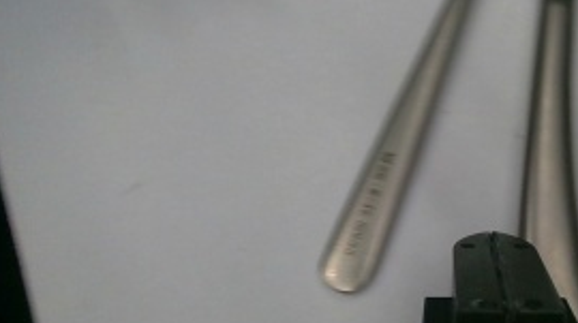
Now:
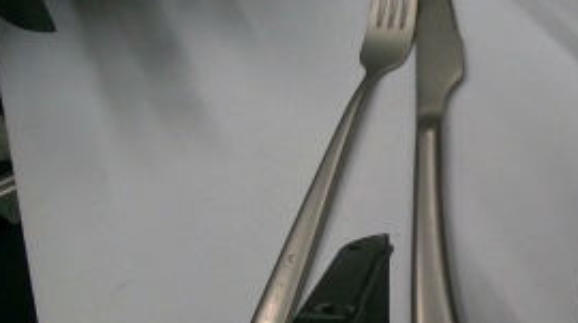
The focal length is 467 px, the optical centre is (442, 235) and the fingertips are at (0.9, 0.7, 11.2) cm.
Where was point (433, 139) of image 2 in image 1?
[566, 14]
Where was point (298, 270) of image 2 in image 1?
[398, 174]
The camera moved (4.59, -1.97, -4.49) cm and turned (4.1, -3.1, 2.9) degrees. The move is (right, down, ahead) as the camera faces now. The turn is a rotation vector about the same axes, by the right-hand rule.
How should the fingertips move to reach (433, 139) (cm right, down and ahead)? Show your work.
In image 1: (566, 14)
Lens distortion: small
With the camera's turn undone = (566, 14) rotated by (-4.1, 3.1, -2.9) degrees = (579, 44)
Disparity in x = 579 - 433 = 146 px
Pixels from centre = 579 - 442 = 137 px
Depth = (focal length * move right - pixels from centre * move ahead) / disparity = (467 * 4.59 - 137 * (-4.49)) / 146 = (2143.53 - (-615.13)) / 146 = 2758.66 / 146 = 18.9 cm
Right of the camera = (x - centre x) * depth / focal length = (433 - 442) * 18.9 / 467 = -0.4 cm
Down from the camera = (y - centre y) * depth / focal length = (139 - 235) * 18.9 / 467 = -3.9 cm
Offset = (right, down, depth) - fingertips = (-0.4, -3.9, 18.9) - (0.9, 0.7, 11.2) = (-1.3, -4.6, 7.7) cm
Is that point where the fingertips would close? no
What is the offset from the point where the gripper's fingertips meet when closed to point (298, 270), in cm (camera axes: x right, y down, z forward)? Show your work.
In image 1: (398, 174)
Lens distortion: small
With the camera's turn undone = (398, 174) rotated by (-4.1, 3.1, -2.9) degrees = (421, 210)
Disparity in x = 421 - 298 = 123 px
Pixels from centre = 421 - 442 = -21 px
Depth = (focal length * move right - pixels from centre * move ahead) / disparity = (467 * 4.59 - (-21) * (-4.49)) / 123 = (2143.53 - 94.29) / 123 = 2049.24 / 123 = 16.7 cm
Right of the camera = (x - centre x) * depth / focal length = (298 - 442) * 16.7 / 467 = -5.1 cm
Down from the camera = (y - centre y) * depth / focal length = (270 - 235) * 16.7 / 467 = 1.3 cm
Offset = (right, down, depth) - fingertips = (-5.1, 1.3, 16.7) - (0.9, 0.7, 11.2) = (-6.0, 0.6, 5.5) cm
Is that point where the fingertips would close? no
